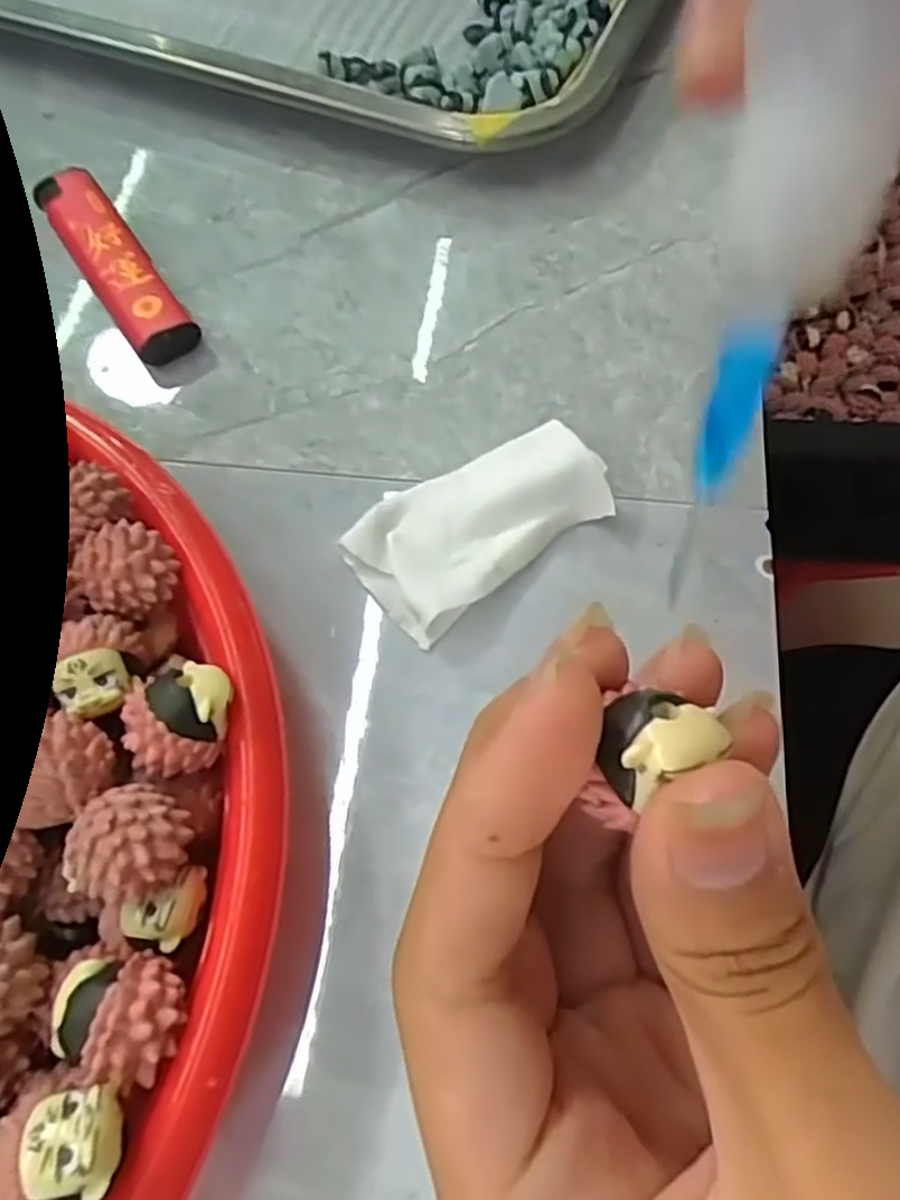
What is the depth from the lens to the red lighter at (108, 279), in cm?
22.7
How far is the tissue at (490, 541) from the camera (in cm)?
18.8
